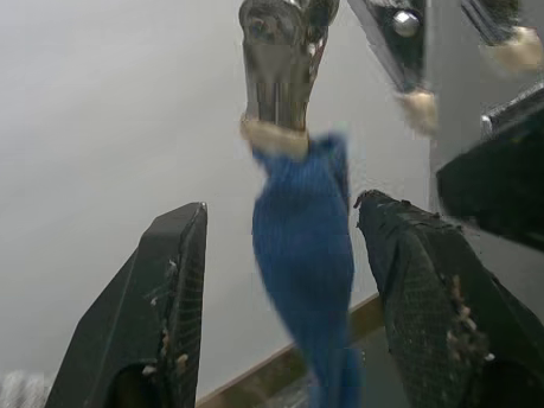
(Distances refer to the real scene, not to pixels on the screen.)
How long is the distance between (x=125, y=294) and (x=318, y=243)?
0.06 m

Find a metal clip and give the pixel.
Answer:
(276, 71)

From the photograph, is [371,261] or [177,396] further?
[371,261]

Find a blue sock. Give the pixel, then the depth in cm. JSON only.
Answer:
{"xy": [305, 262], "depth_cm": 12.4}

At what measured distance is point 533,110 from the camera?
0.09m

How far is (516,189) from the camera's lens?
89mm

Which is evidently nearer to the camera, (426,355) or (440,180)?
(426,355)

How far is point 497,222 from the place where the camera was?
9.4 cm

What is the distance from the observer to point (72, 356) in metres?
0.06

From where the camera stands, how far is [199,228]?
0.301 ft

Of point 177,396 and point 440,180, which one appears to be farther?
point 440,180

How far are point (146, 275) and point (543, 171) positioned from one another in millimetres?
70

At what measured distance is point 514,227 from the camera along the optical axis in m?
0.09

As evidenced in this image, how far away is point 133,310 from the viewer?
66 millimetres

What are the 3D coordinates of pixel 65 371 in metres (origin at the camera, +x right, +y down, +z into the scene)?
(-0.027, 0.022, 0.060)

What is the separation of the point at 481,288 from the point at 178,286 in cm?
4.4

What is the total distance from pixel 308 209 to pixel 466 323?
2.27 inches

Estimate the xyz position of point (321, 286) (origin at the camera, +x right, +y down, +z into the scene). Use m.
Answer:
(0.013, 0.022, 0.128)

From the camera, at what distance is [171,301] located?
6.8 centimetres
